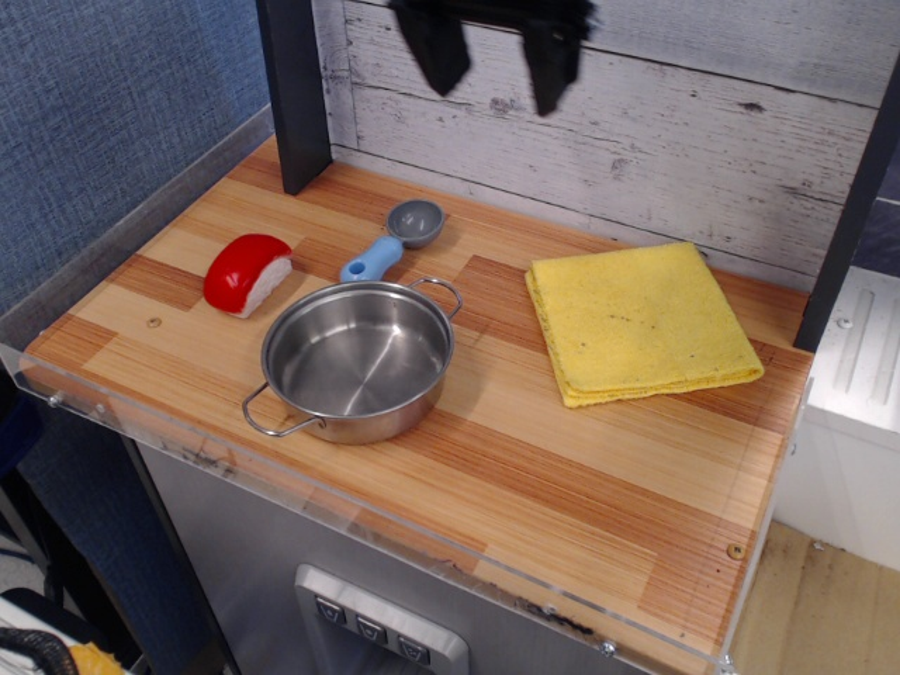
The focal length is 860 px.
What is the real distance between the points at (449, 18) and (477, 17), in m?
0.016
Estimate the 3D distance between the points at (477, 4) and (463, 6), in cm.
0.8
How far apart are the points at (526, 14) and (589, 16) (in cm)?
2.6
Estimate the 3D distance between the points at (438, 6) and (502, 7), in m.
0.033
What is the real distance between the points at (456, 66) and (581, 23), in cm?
8.6
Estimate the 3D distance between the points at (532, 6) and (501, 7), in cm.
1.3
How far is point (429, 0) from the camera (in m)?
0.368
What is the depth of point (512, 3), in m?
0.349
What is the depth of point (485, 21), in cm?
36.0
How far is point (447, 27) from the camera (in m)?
0.388
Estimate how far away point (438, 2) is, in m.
0.365
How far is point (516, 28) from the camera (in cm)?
35.3
